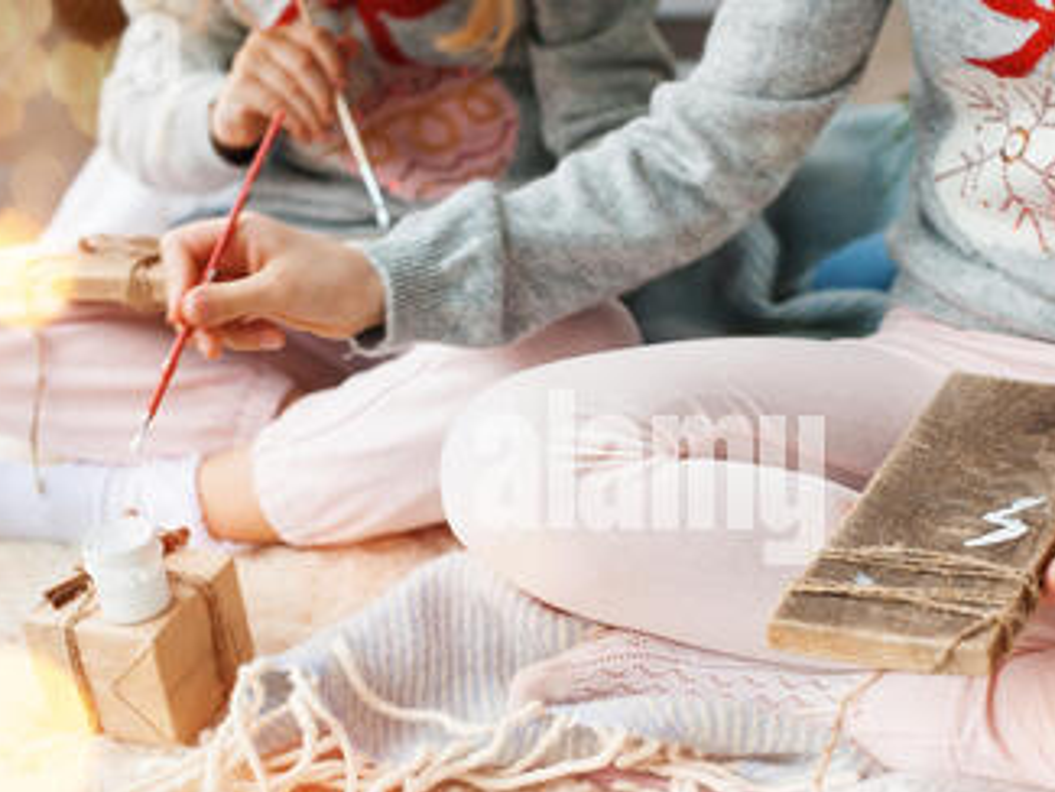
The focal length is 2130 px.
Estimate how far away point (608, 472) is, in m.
1.064
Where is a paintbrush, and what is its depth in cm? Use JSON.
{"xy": [206, 280], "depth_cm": 106.9}
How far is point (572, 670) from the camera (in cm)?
109.0
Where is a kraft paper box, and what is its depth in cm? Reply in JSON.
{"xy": [150, 654], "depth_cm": 106.2}
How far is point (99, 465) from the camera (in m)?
1.301
